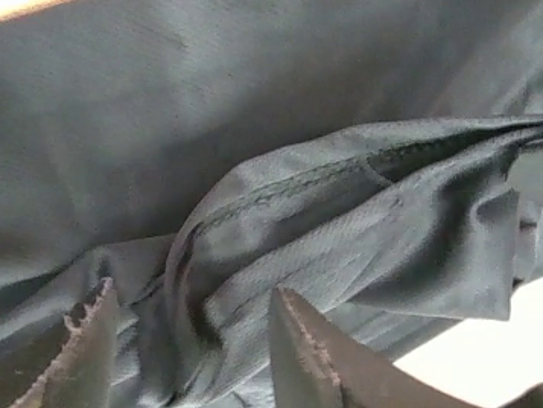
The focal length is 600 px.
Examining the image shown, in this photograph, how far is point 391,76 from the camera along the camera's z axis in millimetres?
200

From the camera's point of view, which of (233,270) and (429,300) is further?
(429,300)

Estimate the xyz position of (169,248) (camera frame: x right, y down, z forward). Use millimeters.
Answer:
(-29, 13, 170)

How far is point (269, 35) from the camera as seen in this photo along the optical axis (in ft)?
0.556

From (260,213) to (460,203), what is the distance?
0.064 meters

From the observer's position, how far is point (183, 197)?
176 millimetres

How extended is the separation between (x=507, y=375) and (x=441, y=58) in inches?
9.49

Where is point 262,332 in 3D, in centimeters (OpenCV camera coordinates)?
(-0.3, 3.8, 17.7)

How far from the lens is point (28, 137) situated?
144mm

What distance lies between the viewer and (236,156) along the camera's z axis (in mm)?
181

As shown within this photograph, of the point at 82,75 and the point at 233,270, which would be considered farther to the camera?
the point at 233,270

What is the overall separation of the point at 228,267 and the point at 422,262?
68 millimetres

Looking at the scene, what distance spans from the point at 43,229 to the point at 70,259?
0.53 inches

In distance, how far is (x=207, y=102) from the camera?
0.549ft

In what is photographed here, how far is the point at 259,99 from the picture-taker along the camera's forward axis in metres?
0.177

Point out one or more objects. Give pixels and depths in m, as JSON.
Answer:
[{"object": "shirt", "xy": [26, 110], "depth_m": 0.141}]

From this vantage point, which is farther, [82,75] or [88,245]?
[88,245]

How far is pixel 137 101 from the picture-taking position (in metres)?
0.155
